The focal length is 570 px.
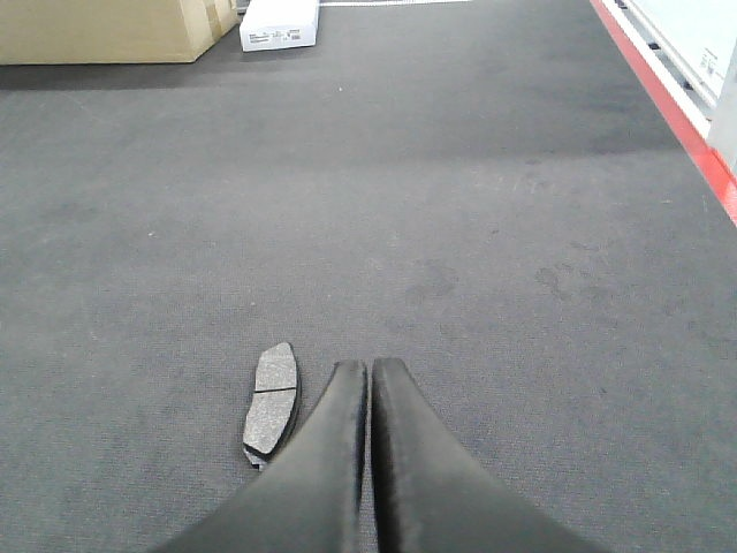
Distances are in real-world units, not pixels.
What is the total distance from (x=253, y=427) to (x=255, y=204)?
32.0 centimetres

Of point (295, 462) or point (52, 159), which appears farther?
point (52, 159)

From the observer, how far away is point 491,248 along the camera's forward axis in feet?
1.85

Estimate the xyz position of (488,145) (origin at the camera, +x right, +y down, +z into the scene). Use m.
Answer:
(0.156, -0.144, 0.732)

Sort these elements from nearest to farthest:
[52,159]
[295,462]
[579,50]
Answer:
[295,462], [52,159], [579,50]

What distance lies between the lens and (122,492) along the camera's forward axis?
0.39m

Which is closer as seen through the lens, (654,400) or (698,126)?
(654,400)

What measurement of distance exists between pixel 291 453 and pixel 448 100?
82.5cm

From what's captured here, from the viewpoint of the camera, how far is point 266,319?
20.04 inches

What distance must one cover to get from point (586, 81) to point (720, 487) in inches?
26.04

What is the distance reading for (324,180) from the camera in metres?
0.70

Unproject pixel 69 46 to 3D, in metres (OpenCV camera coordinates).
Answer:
(-0.565, -0.401, 1.088)

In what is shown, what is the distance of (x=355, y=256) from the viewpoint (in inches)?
22.50

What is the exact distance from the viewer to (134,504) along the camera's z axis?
382mm

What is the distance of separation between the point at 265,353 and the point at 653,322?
321mm

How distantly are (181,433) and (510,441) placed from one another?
0.24m

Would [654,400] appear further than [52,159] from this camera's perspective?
No

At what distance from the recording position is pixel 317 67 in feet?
3.29

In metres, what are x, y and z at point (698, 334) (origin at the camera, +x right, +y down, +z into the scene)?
(0.264, 0.062, 0.456)

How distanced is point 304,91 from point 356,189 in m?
0.33

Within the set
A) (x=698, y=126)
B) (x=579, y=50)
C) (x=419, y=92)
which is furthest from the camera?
(x=579, y=50)

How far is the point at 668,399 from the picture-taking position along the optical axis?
411 millimetres

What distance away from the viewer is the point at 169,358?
48.2 centimetres
